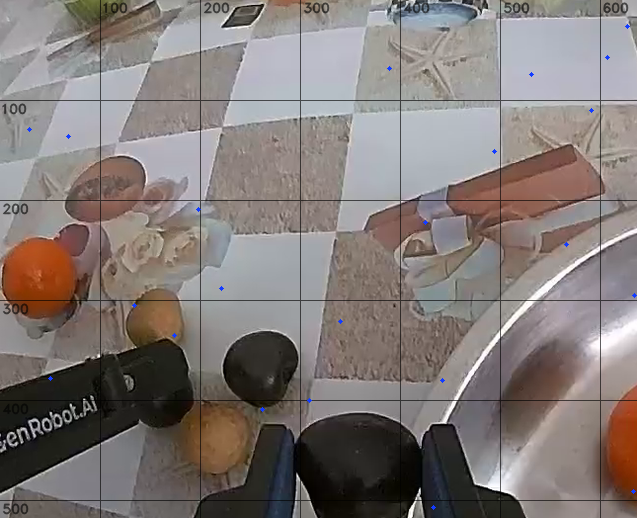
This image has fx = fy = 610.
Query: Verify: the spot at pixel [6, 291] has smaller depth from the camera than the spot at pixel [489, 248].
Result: no
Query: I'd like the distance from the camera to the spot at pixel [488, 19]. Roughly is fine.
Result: roughly 11 inches
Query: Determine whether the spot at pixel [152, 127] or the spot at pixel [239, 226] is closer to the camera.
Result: the spot at pixel [239, 226]
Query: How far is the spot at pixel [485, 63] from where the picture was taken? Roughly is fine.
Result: roughly 10 inches
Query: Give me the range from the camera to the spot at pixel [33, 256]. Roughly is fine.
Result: roughly 10 inches
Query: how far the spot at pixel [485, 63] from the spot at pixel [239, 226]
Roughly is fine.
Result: roughly 5 inches
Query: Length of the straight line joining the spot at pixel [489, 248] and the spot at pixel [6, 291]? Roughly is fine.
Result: roughly 8 inches
